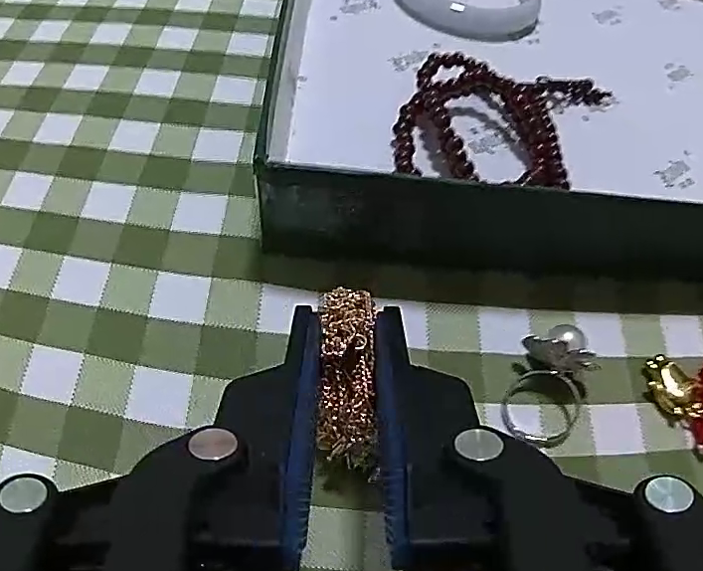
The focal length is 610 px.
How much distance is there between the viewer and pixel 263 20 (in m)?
0.234

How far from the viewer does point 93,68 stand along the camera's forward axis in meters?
0.207

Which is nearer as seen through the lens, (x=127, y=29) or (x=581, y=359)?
(x=581, y=359)

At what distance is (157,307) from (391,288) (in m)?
0.063

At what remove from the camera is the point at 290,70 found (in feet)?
0.625

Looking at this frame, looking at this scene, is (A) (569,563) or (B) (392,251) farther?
(B) (392,251)

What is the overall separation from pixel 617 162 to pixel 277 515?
0.601 ft

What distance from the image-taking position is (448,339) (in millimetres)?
160

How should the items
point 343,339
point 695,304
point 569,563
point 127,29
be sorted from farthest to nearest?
point 127,29 > point 695,304 > point 343,339 > point 569,563

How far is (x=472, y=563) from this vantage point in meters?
0.067

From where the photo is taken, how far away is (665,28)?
0.265m

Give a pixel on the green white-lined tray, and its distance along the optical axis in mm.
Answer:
(598,236), 157 mm

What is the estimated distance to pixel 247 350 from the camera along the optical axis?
0.152 meters

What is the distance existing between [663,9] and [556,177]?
0.180 m

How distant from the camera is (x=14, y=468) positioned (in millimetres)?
126

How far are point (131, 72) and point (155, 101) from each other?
0.069 ft

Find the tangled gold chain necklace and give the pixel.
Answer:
[346,380]

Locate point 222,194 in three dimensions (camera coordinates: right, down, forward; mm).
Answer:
(-39, -27, 179)

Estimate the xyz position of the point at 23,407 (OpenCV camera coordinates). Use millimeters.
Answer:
(-80, 33, 135)
